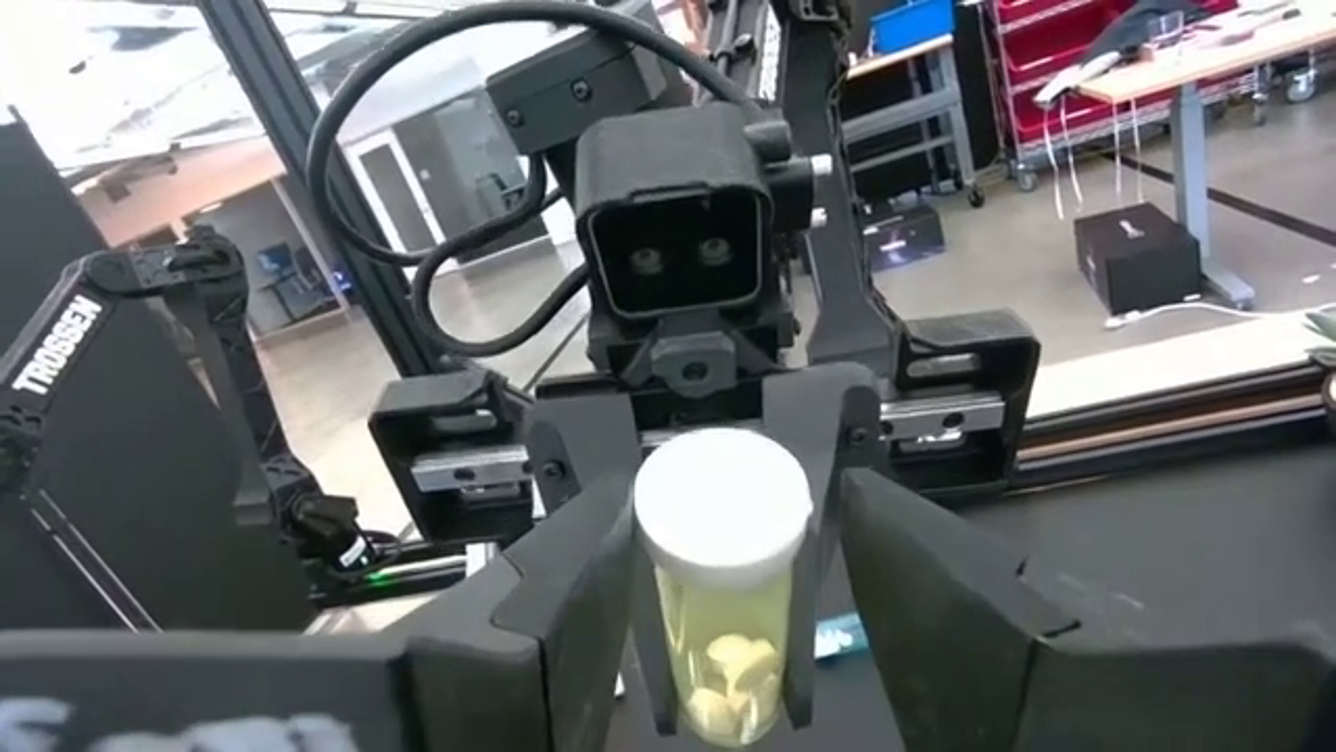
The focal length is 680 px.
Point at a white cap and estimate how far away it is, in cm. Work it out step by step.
Pixel: (721, 494)
Endpoints: (722, 429), (722, 585)
Span in the image = 585 - 429 = 156 px
Real span ≈ 2.5 cm
Distance from the camera = focal length * real span / span in the image = 680 * 2.5 / 156 = 10.9 cm
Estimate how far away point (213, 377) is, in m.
0.720
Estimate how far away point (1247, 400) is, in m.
0.505
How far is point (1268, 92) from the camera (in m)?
3.707
